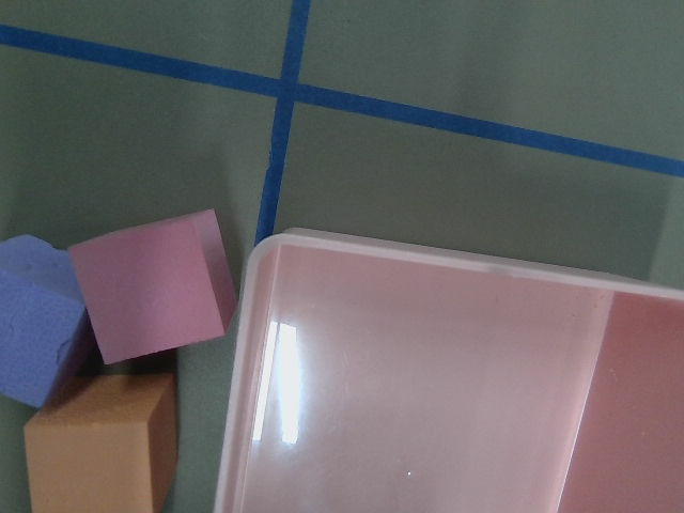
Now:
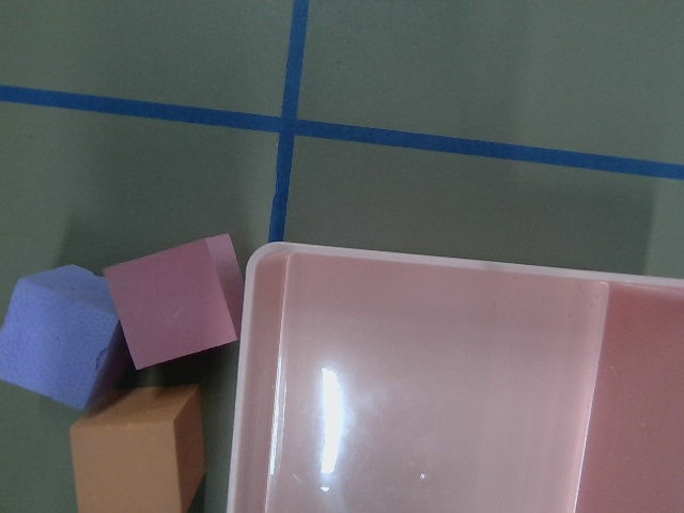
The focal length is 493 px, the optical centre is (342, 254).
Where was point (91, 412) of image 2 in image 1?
[48, 406]
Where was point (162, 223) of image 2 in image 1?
[136, 193]
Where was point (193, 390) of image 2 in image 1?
[168, 381]
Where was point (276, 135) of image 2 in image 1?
[273, 99]
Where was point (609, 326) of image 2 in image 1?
[611, 327]
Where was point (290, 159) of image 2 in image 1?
[287, 129]
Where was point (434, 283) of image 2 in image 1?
[436, 275]
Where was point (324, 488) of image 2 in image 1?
[305, 485]
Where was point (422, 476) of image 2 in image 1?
[409, 473]
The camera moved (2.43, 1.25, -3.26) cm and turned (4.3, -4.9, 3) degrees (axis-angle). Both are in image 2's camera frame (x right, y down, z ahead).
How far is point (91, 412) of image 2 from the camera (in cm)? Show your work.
Same point in image 1: (48, 406)
Lens distortion: small
Corrected for the turn = (48, 406) rotated by (-4.3, 4.9, -3) degrees = (105, 454)
Parallax in y = 454 - 412 = 42 px
Pixels from centre = 454 - 254 = 200 px
Depth = (focal length * move down - pixels from centre * move ahead) / parallax = (493 * 1.25 - 200 * (-3.26)) / 42 = (616.25 - (-652)) / 42 = 1268.25 / 42 = 30.2 cm
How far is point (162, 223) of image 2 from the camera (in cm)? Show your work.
Same point in image 1: (136, 193)
Lens distortion: small
Corrected for the turn = (136, 193) rotated by (-4.3, 4.9, -3) degrees = (183, 241)
Parallax in x = 183 - 162 = 21 px
Pixels from centre = 183 - 342 = -159 px
Depth = (focal length * move right - pixels from centre * move ahead) / parallax = (493 * 2.43 - (-159) * (-3.26)) / 21 = (1197.99 - 518.34) / 21 = 679.65 / 21 = 32.4 cm
